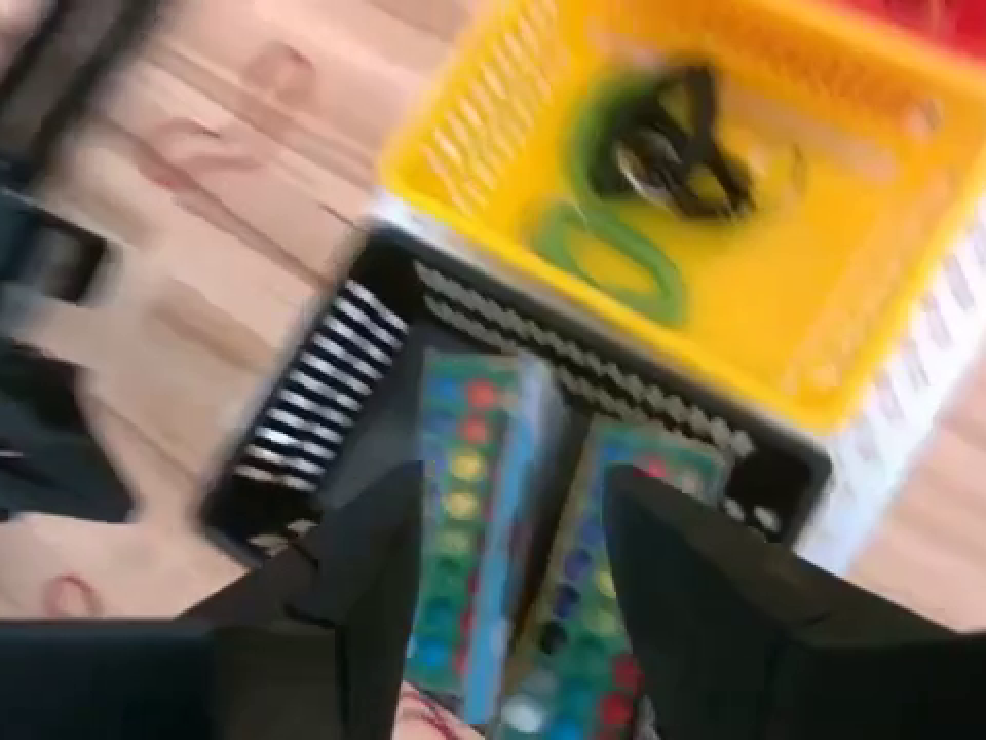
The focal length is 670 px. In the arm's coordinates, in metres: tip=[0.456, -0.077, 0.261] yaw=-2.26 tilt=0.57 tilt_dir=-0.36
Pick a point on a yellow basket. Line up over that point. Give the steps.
Yellow basket: at (715, 188)
Going straight down, the gripper lands at: (541, 490)
Error right in the image ≈ 0.055 m
Error up in the image ≈ 0.106 m
Image right, in the arm's axes = (cos(yaw), sin(yaw)) = (cos(-2.26), sin(-2.26)) = (-0.636, -0.772)
Image up, in the arm's axes = (-sin(yaw), cos(yaw)) = (0.772, -0.636)
Move = error right × image right + error up × image up = 0.055 × (-0.636, -0.772) + 0.106 × (0.772, -0.636) = (0.047, -0.110) m
New position = tip + move = (0.456, -0.077) + (0.047, -0.110) = (0.503, -0.187) m
Distance to move = √(0.047² + (-0.110)²) = 0.120 m
Lined up already (within 0.02 m)? 0.120 ≥ 0.02, so no
